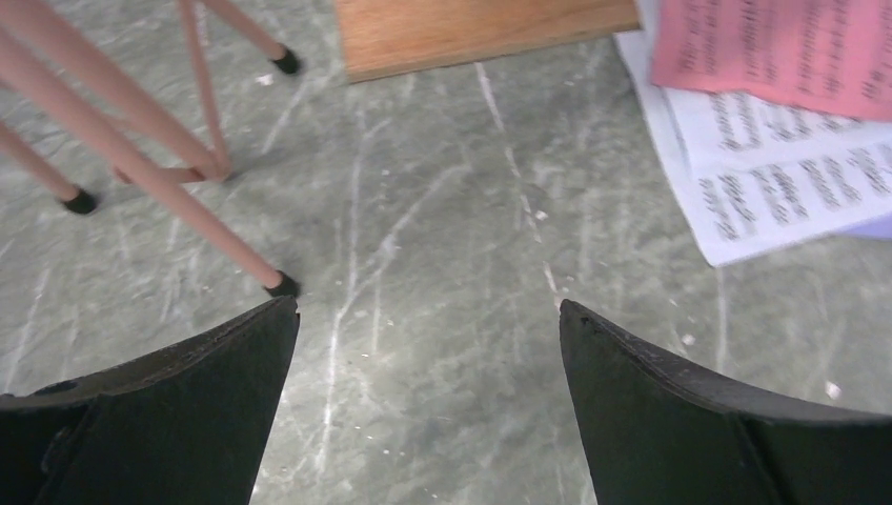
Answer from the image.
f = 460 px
Q: How far sideways must you move the gripper to be aligned with the white page at x=763, y=207, in centimetres? Just the number. Positive means right.
A: +25.6
Q: Estimate the camera's range to the white page at x=763, y=207. Answer in centimetres. Just the number.
A: 35.5
